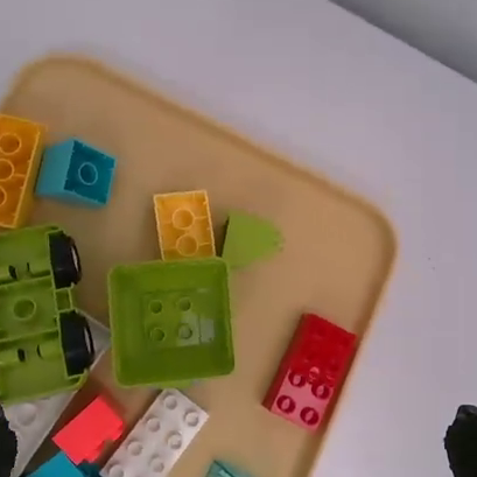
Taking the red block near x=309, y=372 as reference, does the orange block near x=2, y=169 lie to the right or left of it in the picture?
Left.
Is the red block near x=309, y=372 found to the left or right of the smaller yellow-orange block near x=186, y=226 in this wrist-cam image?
Right.
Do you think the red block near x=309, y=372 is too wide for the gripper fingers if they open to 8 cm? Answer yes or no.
No.
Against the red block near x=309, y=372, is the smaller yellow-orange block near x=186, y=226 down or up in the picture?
Up.
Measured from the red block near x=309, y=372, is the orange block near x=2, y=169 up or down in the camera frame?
Up.
